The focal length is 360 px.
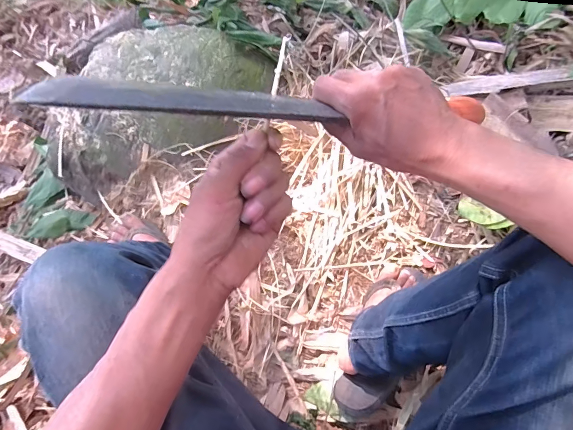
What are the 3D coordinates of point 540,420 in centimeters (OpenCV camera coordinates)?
(19.5, 15.8, 25.3)

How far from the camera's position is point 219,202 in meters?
0.245

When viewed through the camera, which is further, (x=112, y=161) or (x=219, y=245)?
(x=112, y=161)

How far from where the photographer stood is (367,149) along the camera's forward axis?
275 mm

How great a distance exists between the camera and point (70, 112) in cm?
82.5

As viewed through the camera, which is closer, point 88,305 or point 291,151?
point 88,305

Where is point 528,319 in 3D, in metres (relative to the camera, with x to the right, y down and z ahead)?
(0.190, 0.082, 0.260)

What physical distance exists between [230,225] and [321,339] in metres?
0.453

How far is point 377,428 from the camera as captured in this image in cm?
56.0

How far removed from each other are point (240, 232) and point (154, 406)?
0.448 ft

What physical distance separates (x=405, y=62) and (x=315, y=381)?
0.722 meters

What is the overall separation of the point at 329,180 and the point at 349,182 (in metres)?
0.052

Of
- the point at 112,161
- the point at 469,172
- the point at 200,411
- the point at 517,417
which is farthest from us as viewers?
the point at 112,161

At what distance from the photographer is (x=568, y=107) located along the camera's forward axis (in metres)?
0.691

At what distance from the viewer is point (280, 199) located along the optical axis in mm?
270

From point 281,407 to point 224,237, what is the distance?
0.461 m

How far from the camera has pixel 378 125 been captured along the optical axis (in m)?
0.255

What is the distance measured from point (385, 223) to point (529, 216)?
0.474 m

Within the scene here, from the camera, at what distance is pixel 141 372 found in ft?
0.833

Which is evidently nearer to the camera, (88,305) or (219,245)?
(219,245)

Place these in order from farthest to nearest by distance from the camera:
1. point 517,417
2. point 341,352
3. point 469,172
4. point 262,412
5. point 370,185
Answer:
1. point 370,185
2. point 341,352
3. point 262,412
4. point 517,417
5. point 469,172

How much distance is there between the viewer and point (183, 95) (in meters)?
0.233

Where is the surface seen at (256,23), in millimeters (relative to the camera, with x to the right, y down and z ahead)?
(-85, -571, 1072)
